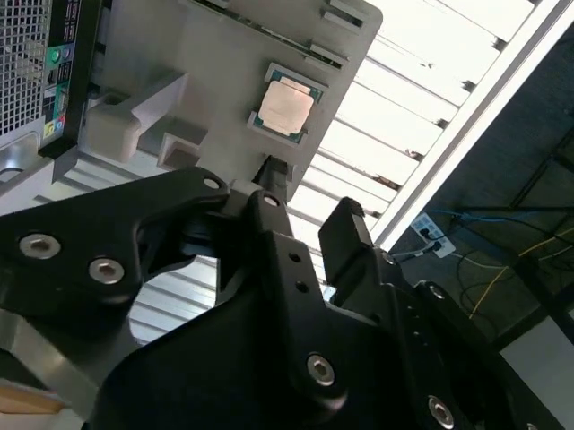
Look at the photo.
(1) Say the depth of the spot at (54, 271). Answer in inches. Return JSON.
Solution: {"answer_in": 2.5}
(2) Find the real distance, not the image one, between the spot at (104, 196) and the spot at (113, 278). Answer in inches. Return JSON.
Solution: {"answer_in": 1.1}
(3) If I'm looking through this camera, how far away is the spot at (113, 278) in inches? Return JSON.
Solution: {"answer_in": 2.6}
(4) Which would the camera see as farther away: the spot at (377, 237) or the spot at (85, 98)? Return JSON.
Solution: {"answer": "spot at (377, 237)"}
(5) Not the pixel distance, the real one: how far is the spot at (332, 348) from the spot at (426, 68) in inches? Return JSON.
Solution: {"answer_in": 12.7}
